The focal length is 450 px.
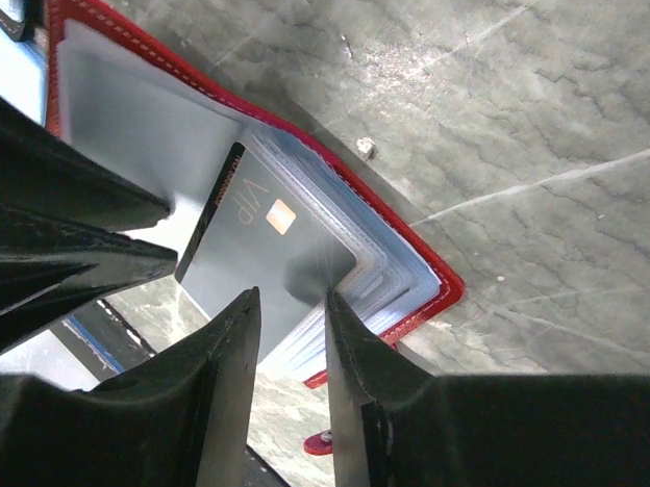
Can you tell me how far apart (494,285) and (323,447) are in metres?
0.14

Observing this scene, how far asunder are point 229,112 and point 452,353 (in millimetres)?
112

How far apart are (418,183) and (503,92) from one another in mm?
35

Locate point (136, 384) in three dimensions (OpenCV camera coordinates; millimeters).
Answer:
(-30, 22, 70)

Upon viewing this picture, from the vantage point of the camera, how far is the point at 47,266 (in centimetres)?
13.3

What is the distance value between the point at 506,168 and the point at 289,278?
77 millimetres

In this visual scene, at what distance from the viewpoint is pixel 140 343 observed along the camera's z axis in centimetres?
30.3

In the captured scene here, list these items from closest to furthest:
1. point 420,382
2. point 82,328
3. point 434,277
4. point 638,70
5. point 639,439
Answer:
1. point 639,439
2. point 420,382
3. point 638,70
4. point 434,277
5. point 82,328

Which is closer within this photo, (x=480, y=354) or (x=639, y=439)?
(x=639, y=439)

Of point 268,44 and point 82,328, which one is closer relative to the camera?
point 268,44

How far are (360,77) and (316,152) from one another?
0.03 meters

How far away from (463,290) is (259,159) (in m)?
0.08

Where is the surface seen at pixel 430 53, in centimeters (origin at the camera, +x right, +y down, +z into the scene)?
(2.7, -4.8, 11.5)

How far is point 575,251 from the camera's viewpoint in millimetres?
121

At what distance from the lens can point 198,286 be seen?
19.3 cm

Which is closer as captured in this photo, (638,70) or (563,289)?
(638,70)

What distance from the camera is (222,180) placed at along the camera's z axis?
0.15 m

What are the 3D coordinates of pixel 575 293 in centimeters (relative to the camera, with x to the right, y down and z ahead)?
(6.9, 1.4, 12.7)

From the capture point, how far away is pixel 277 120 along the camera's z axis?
144mm

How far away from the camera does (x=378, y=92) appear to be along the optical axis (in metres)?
0.13

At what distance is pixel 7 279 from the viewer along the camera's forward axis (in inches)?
5.10

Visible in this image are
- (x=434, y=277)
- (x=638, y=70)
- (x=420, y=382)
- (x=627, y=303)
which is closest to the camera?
(x=420, y=382)

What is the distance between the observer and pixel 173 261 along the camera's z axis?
6.58 inches
